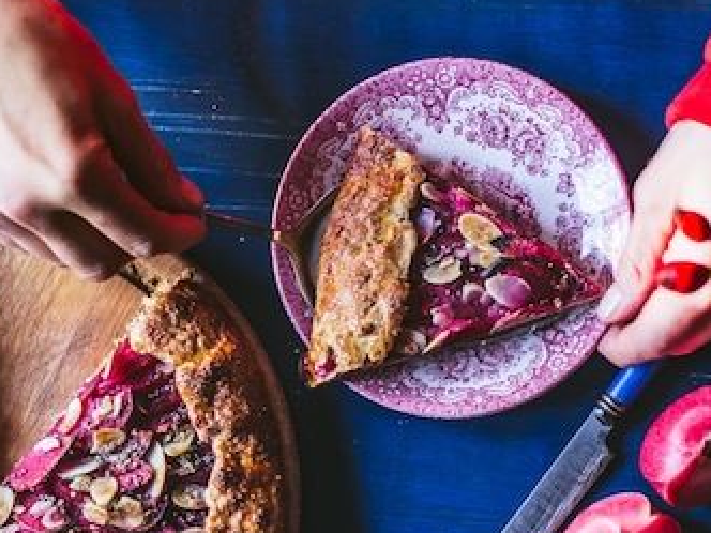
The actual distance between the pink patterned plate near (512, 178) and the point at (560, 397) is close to 11.1 cm.
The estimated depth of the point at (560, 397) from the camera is 91.6 cm.
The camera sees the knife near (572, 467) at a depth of 90.9 cm.
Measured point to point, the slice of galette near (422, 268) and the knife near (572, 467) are 12.3 cm apart.
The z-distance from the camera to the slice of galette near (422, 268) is 90.2 cm.
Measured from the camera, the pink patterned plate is 91.2 cm away.
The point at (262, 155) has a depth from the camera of 92.8 cm.
